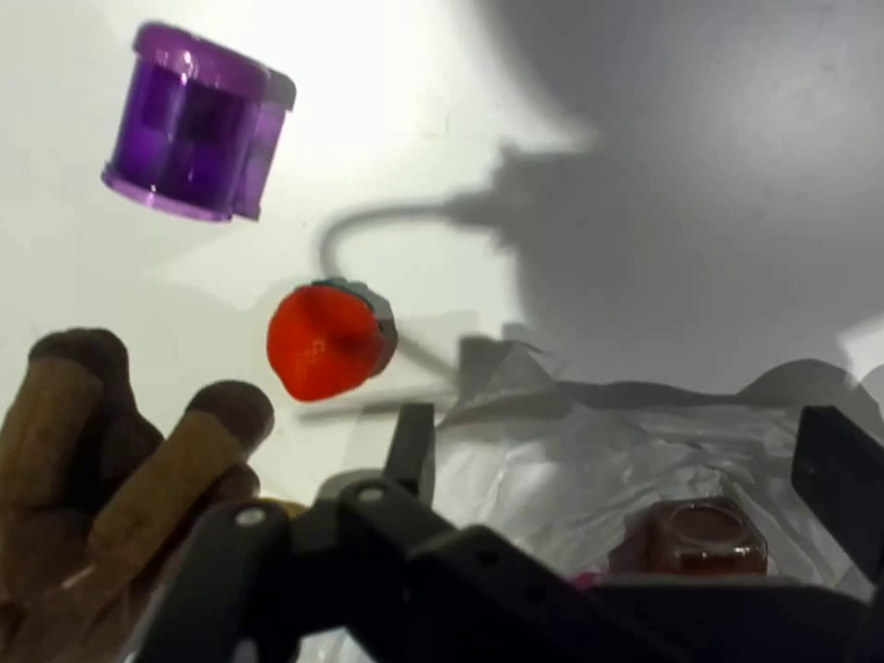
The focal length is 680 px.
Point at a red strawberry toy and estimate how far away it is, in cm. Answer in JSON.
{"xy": [322, 342], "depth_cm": 26.1}
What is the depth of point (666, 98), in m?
0.277
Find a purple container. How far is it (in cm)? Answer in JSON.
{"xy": [190, 123], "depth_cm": 23.5}
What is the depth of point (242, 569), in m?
0.095
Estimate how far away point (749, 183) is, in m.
0.290
